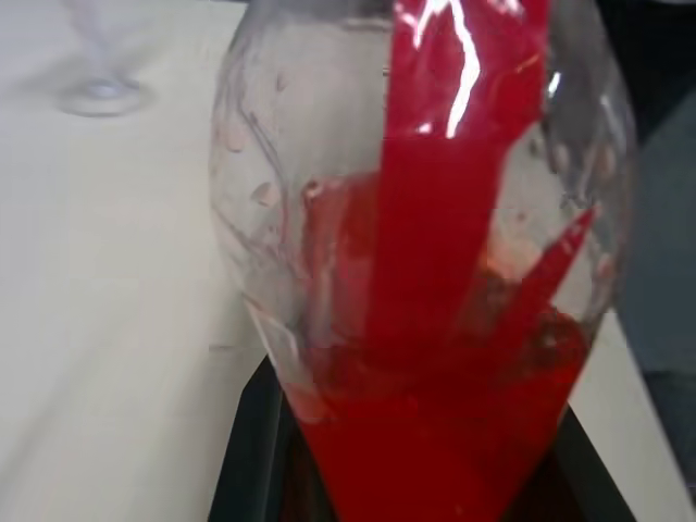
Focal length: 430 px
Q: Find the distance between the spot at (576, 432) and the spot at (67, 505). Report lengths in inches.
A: about 5.3 in
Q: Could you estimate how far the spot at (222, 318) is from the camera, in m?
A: about 0.172 m
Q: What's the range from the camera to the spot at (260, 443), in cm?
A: about 6.2 cm
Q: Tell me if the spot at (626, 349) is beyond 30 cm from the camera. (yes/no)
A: no
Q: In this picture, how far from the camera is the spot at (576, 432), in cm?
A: about 6.9 cm
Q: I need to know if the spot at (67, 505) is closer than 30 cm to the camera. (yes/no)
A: yes
